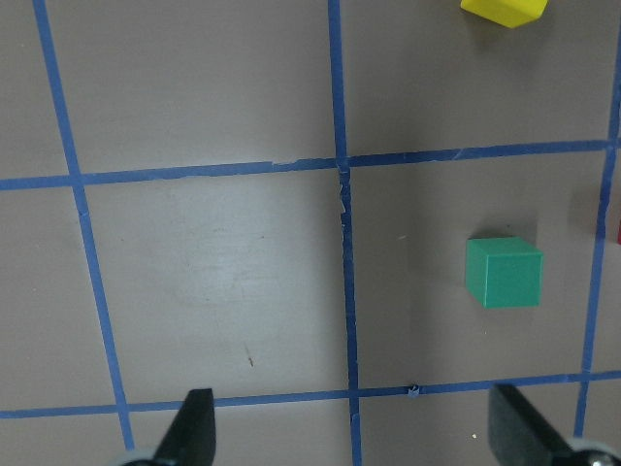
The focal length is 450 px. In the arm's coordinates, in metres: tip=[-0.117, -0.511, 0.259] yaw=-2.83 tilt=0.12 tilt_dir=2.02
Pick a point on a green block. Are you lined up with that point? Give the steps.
Green block: at (503, 266)
Spot straight below the gripper: (323, 231)
Offset right in the image ≈ 0.149 m
Offset up in the image ≈ -0.023 m
Image right, in the arm's axes = (cos(yaw), sin(yaw)) = (cos(-2.83), sin(-2.83)) = (-0.952, -0.307)
Image up, in the arm's axes = (-sin(yaw), cos(yaw)) = (0.307, -0.952)
Move = offset right × image right + offset up × image up = 0.149 × (-0.952, -0.307) + (-0.023) × (0.307, -0.952) = (-0.149, -0.024) m
Goal = tip + move = (-0.117, -0.511) + (-0.149, -0.024) = (-0.266, -0.535) m
Distance to move = √((-0.149)² + (-0.024)²) = 0.151 m
Lined up (within 0.02 m)? 0.151 ≥ 0.02, so no
